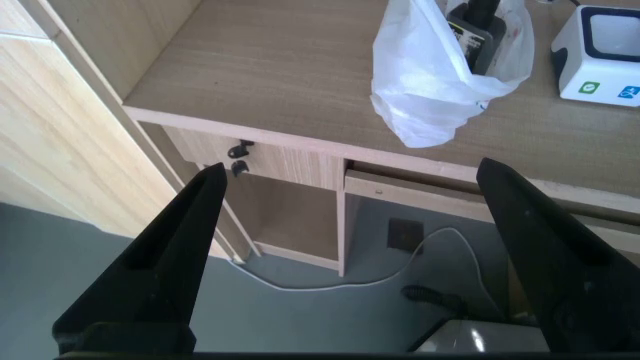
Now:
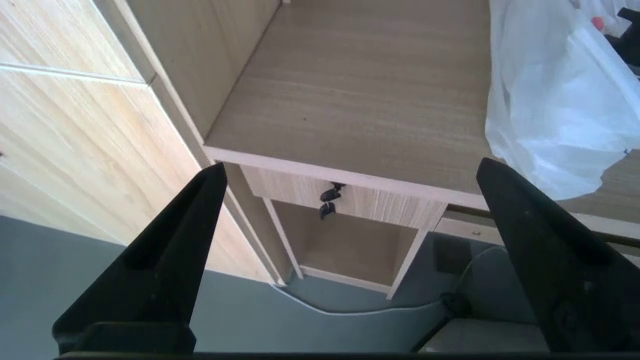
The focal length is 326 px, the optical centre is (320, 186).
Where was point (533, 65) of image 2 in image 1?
[389, 25]
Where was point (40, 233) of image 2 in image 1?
[11, 214]
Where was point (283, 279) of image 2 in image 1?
[240, 256]
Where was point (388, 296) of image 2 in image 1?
[340, 273]
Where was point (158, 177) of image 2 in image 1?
[92, 140]
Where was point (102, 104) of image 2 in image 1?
[20, 62]
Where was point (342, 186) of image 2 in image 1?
[251, 144]
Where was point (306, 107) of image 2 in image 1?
[220, 73]
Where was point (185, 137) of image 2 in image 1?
[101, 95]
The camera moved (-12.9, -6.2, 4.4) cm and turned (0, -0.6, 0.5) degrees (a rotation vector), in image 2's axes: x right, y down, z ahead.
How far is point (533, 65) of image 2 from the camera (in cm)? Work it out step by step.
Match in image 1: (389, 25)
Lens distortion: small
Without the rotation = (389, 25) rotated by (0, 0.6, -0.5) degrees = (391, 24)
Disparity in x = 391 - 533 = -142 px
Pixels from centre = 391 - 320 = 71 px
Depth = (focal length × move right - pixels from centre × move ahead) / disparity = (326 × (-12.9) - 71 × 4.4) / (-142) = (-4205.4 - 312.4) / (-142) = -4517.8 / (-142) = 31.8 cm
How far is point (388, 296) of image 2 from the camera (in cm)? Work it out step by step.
Match in image 1: (340, 273)
Lens distortion: small
Without the rotation = (340, 273) rotated by (0, 0.6, -0.5) degrees = (344, 273)
Disparity in x = 344 - 388 = -44 px
Pixels from centre = 344 - 320 = 24 px
Depth = (focal length × move right - pixels from centre × move ahead) / disparity = (326 × (-12.9) - 24 × 4.4) / (-44) = (-4205.4 - 105.6) / (-44) = -4311 / (-44) = 98.0 cm
